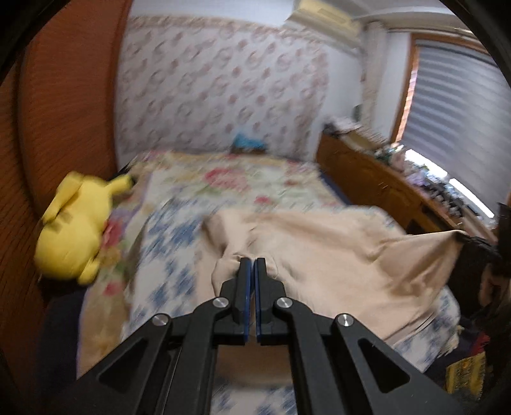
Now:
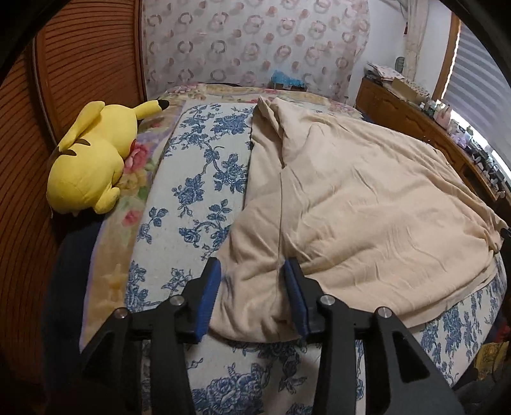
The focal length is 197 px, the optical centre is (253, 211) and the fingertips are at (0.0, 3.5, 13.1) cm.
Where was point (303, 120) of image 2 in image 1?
[245, 221]
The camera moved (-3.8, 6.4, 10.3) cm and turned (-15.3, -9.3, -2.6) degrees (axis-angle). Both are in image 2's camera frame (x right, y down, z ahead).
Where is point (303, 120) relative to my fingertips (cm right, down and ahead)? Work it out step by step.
In image 1: (245, 221)
Lens distortion: too large to triangulate
Estimated depth ≈ 24.3 cm
Right of the camera ≈ 6.9 cm
Down from the camera ≈ -12.6 cm
From the fingertips = (right, down, depth) − fingertips = (6.9, -12.6, 24.3) − (0.0, 3.5, 13.1) = (6.9, -16.1, 11.2) cm
Between the fingers? no
